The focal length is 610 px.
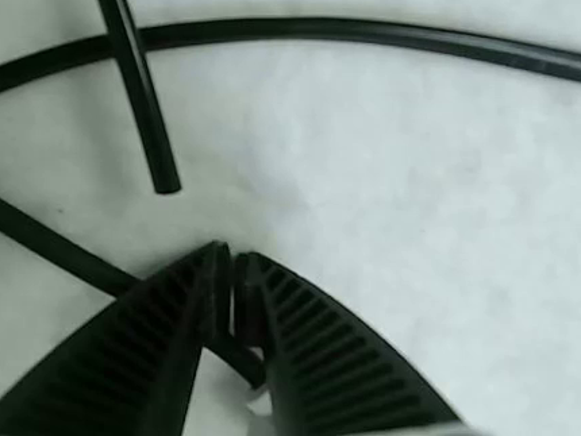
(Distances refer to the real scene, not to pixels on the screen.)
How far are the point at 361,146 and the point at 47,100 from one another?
58 millimetres

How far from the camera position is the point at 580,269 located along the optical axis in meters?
0.128

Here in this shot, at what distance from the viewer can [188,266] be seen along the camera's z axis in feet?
0.375

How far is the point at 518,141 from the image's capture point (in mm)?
117

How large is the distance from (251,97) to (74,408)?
59 mm

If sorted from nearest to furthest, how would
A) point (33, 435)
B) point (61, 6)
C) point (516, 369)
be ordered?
point (33, 435) < point (61, 6) < point (516, 369)

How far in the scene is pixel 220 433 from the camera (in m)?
0.139

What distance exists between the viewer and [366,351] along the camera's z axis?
98 millimetres

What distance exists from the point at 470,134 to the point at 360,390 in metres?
0.053

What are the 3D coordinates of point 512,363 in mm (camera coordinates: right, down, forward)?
(47, 31, 136)

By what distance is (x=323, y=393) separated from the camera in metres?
0.091

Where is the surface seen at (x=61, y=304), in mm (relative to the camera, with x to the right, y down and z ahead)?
(-47, 18, 124)

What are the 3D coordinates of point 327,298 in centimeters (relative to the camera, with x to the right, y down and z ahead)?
(0.6, 1.4, 10.9)

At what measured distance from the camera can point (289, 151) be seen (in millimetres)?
115

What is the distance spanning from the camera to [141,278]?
0.404 feet

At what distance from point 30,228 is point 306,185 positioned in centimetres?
5.3

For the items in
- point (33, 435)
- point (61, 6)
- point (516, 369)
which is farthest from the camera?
point (516, 369)

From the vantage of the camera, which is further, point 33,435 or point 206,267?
point 206,267

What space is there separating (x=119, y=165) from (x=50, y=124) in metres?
0.014

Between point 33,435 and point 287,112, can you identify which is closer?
point 33,435

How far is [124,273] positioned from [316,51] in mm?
57

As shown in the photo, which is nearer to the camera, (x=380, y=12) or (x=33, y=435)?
(x=33, y=435)

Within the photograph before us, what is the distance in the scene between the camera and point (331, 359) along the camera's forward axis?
3.81 inches
